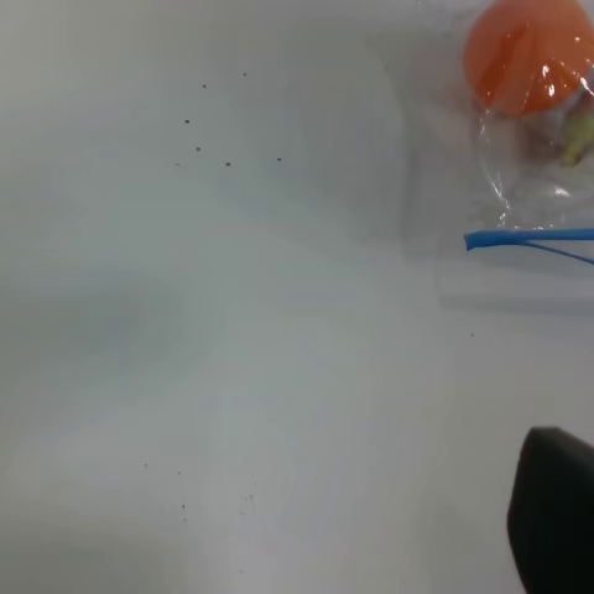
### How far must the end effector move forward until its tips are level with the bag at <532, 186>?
Close to 36.2 cm.

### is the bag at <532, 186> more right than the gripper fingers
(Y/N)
Y.

